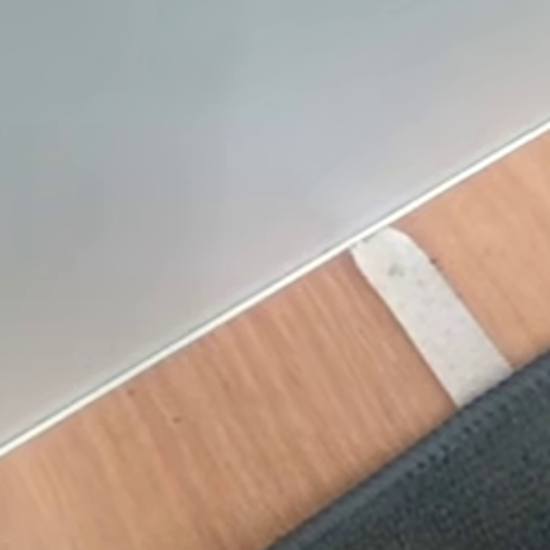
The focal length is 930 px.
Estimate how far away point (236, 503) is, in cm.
14.6
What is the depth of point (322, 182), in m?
0.14
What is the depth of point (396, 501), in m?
0.14
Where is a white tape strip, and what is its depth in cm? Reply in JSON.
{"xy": [408, 282], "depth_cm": 15.6}
